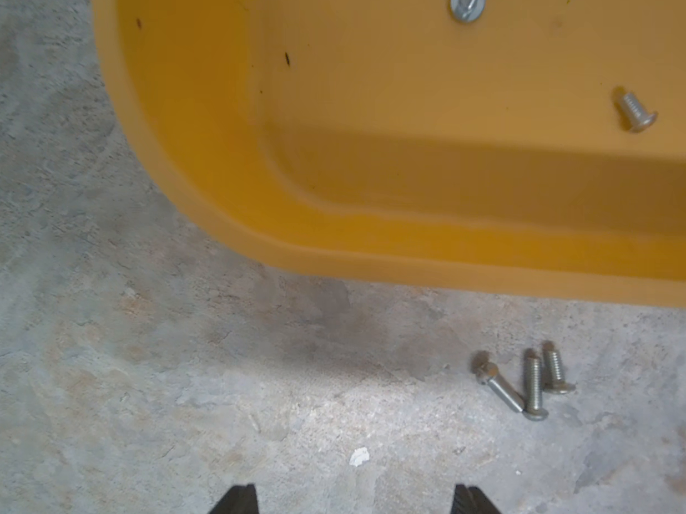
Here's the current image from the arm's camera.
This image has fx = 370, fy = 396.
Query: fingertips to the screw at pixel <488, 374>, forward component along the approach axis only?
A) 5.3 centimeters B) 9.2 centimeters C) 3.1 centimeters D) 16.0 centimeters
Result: A
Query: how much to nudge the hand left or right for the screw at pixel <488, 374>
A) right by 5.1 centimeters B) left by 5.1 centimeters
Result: A
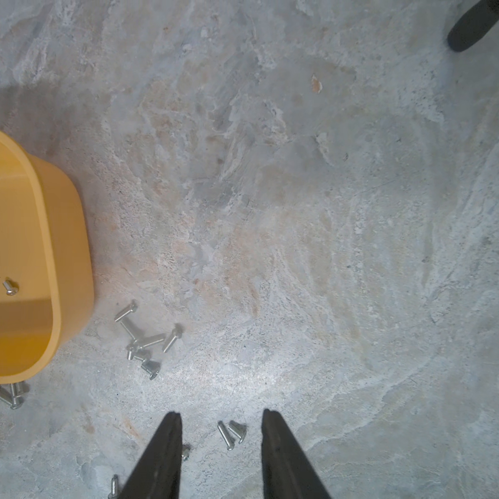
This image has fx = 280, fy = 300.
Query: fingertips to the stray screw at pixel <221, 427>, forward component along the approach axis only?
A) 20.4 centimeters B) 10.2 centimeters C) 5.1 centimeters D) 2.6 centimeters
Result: B
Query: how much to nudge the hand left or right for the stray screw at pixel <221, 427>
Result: left by 0.2 centimeters
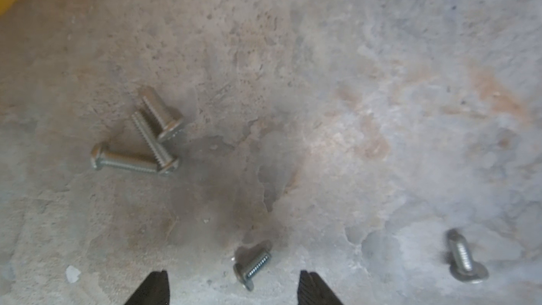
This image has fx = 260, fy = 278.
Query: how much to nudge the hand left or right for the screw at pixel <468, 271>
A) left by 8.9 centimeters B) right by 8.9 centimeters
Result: B
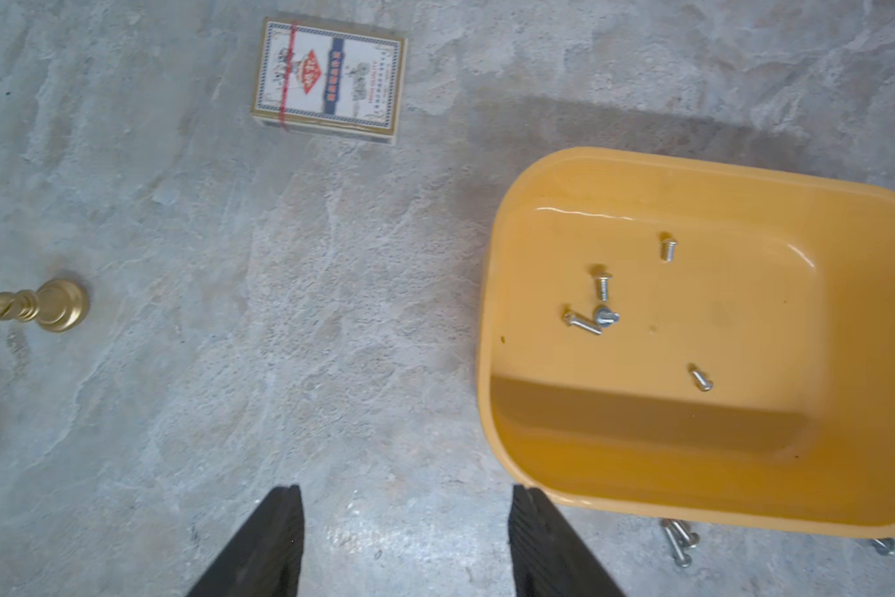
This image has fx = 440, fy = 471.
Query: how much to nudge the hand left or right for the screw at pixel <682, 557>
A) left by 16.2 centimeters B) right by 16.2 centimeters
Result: B
